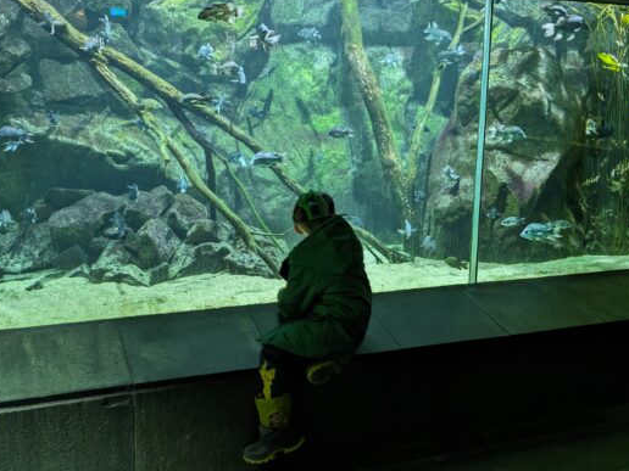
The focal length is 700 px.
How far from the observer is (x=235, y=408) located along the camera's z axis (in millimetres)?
3834

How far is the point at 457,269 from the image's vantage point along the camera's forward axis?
5.21 m

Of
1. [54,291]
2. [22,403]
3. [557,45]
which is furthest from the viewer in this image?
[557,45]

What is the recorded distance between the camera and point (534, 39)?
5229mm

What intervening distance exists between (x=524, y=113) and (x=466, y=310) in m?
1.72

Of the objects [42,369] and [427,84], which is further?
[427,84]

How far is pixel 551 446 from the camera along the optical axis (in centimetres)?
432

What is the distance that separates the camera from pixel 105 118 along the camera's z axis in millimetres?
4490

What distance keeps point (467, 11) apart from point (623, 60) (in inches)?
61.7

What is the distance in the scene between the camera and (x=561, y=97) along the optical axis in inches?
213

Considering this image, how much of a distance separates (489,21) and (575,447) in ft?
9.64

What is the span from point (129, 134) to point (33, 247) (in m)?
0.90

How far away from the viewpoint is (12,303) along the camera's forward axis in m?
4.38

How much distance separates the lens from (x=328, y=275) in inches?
144

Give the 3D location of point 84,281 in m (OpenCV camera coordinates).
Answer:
(-1.42, 0.29, 4.53)

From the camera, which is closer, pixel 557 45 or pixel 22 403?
pixel 22 403

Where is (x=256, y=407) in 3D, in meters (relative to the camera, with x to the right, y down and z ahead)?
(-0.30, 0.92, 3.81)

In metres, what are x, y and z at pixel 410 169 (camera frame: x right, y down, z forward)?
(0.71, -0.49, 5.10)

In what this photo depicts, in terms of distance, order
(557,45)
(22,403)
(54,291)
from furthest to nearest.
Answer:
1. (557,45)
2. (54,291)
3. (22,403)

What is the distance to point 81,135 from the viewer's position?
4395 millimetres

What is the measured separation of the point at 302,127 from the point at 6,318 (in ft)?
7.29

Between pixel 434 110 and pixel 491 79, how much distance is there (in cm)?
48

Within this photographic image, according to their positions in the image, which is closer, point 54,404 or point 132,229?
point 54,404
